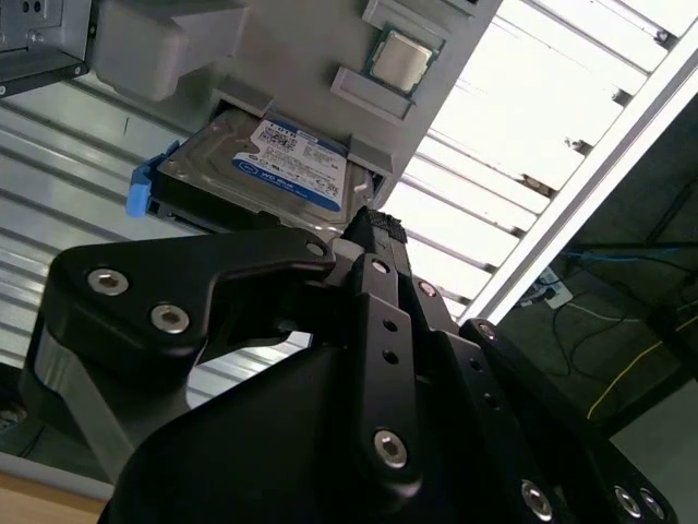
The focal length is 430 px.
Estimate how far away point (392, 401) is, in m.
0.07
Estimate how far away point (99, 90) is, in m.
0.31
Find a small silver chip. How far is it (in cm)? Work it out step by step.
Location: (400, 59)
Endpoints: (376, 49), (423, 74)
Size in pixels = √((423 − 376)² + (74 − 49)²) = 53 px
Real size ≈ 3.5 cm
Distance from the camera = focal length × real size / size in pixels = 430 × 3.5 / 53 = 28.4 cm
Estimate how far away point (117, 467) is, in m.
0.06
